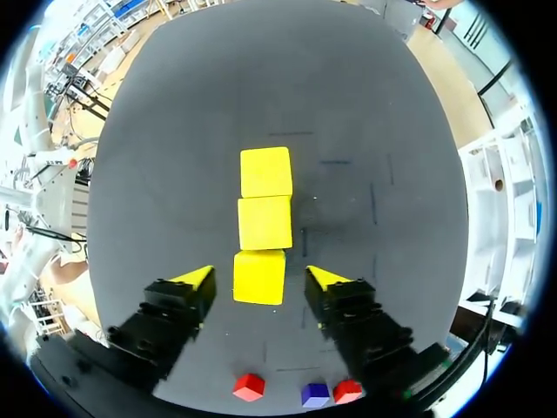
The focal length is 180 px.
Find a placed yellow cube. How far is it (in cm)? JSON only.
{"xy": [264, 217], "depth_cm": 10.4}
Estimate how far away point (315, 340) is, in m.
0.168
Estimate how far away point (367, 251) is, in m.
0.177
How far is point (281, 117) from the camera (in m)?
0.205
